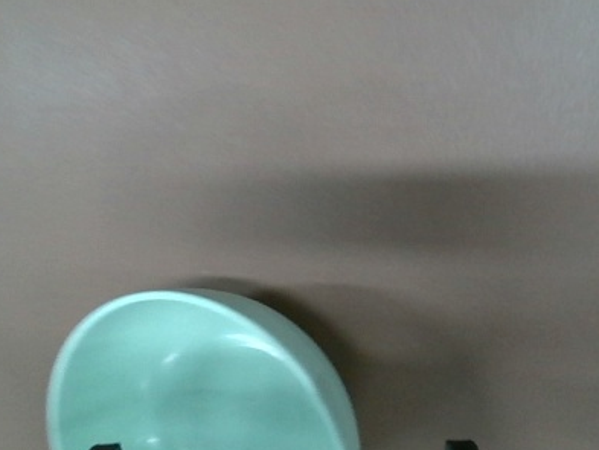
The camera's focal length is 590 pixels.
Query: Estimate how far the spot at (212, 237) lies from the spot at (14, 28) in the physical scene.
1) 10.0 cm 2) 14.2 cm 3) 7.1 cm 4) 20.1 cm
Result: 2)
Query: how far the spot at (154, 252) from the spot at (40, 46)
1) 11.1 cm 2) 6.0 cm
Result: 1)
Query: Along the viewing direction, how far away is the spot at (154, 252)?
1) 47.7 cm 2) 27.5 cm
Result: 2)
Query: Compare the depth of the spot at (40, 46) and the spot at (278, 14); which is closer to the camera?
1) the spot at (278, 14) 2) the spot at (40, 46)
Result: 1)
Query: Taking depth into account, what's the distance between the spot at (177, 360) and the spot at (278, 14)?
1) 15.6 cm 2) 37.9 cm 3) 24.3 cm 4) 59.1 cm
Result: 1)
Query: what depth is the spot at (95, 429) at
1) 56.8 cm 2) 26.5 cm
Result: 2)
